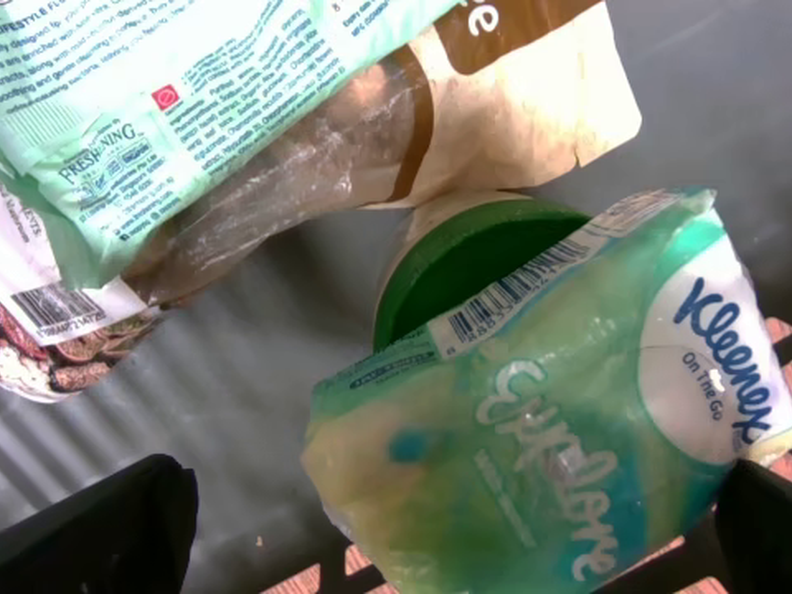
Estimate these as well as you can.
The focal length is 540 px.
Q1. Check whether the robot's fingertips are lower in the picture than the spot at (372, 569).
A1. no

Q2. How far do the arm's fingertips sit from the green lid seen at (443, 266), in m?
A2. 0.041 m

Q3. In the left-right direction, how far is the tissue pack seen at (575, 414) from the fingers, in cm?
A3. 2.1 cm to the right

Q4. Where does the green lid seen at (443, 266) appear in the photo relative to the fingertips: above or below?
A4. above

